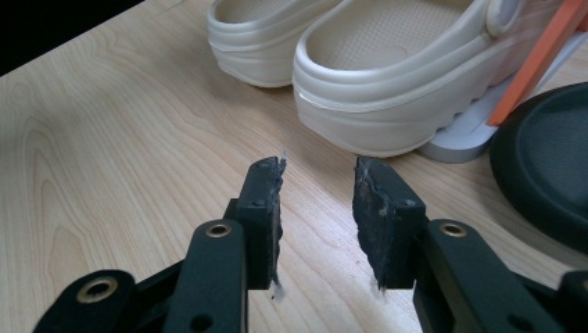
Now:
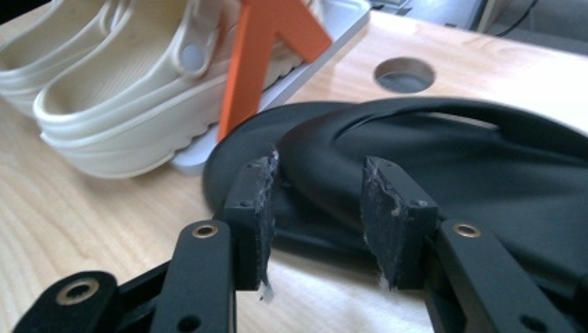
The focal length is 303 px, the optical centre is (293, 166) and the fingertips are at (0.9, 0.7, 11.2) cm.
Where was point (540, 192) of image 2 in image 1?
out of view
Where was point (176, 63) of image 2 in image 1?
[497, 12]
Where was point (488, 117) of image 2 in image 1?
out of view
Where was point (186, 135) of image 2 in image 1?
[455, 110]
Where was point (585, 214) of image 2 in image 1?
out of view
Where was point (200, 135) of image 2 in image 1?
[461, 112]
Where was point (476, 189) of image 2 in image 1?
out of view
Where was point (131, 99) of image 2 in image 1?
[436, 55]
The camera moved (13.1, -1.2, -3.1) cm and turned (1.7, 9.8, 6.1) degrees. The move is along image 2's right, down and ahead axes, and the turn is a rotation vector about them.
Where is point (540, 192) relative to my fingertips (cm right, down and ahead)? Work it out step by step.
Same point in image 1: out of view, so can't triangulate
Estimated depth ≈ 16.0 cm
Right of the camera ≈ 13.2 cm
Down from the camera ≈ 1.4 cm
From the fingertips = (right, down, depth) - fingertips = (13.2, 1.4, 16.0) - (0.9, 0.7, 11.2) = (12.3, 0.7, 4.8) cm
Between the fingers? no
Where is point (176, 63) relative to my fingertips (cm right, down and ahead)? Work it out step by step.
Same point in image 1: (497, 12)
Lens distortion: small
Corrected for the turn = (497, 12) rotated by (-1.7, -9.8, -6.1) degrees = (412, 20)
Parallax in x = 412 - 176 = 236 px
Pixels from centre = 412 - 293 = 119 px
Depth = (focal length × move right - pixels from centre × move ahead) / parallax = (303 × 13.1 - 119 × (-3.1)) / 236 = (3969.3 - (-368.9)) / 236 = 4338.2 / 236 = 18.4 cm
Right of the camera = (x - centre x) × depth / focal length = (176 - 293) × 18.4 / 303 = -7.1 cm
Down from the camera = (y - centre y) × depth / focal length = (63 - 166) × 18.4 / 303 = -6.3 cm
From the fingertips = (right, down, depth) - fingertips = (-7.1, -6.3, 18.4) - (0.9, 0.7, 11.2) = (-8.0, -7.0, 7.2) cm
Between the fingers? no
